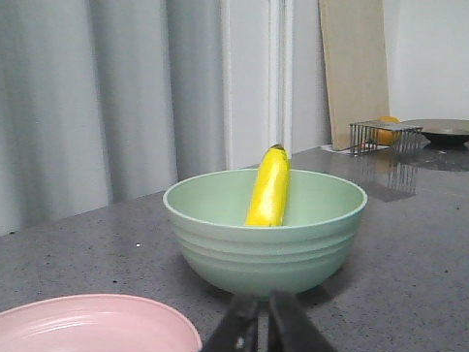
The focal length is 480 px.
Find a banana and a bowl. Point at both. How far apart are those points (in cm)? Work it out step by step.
Banana: at (267, 203), depth ≈ 51.8 cm
Bowl: at (255, 261), depth ≈ 38.8 cm
Gap across the image ≈ 5.2 cm
Depth gap = 51.8 − 38.8 = 13.0 cm
Straight-line distance = √(gap across the image² + depth gap²) = √(5.2² + 13.0²) = 14.0 cm
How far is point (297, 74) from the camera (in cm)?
103.9
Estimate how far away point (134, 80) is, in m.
0.749
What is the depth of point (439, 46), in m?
1.266
